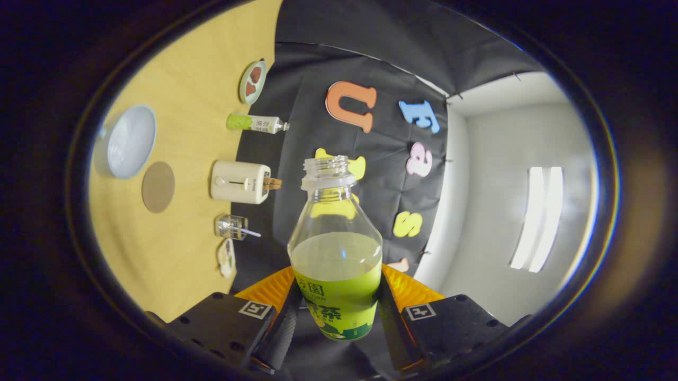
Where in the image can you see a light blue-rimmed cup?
[127,141]

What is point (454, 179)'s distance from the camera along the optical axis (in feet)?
4.864

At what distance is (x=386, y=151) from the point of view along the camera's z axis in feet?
3.116

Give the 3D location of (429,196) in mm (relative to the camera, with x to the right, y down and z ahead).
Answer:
(632, 21, 1145)

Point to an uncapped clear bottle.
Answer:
(335,254)

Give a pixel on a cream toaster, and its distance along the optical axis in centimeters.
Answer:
(241,182), 41.1 centimeters

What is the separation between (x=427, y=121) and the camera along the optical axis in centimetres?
102.0

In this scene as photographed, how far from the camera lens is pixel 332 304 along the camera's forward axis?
3.71 inches

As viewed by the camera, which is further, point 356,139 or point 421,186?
point 421,186

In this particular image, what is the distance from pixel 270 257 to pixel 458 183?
186.6 cm

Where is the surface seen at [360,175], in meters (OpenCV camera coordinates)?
(0.092, -0.112, 0.913)

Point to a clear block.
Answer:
(233, 227)

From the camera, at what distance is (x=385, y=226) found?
3.327ft

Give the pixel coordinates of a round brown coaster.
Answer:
(158, 187)

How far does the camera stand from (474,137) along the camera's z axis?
62.55 inches

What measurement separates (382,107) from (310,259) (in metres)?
1.020

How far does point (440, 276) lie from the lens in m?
1.676

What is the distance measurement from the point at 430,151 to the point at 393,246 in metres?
0.825

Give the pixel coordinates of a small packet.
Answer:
[227,257]

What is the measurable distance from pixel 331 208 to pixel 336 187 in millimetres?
15

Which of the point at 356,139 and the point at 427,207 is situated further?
the point at 427,207

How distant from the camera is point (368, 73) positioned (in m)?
0.752

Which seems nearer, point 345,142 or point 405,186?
point 345,142
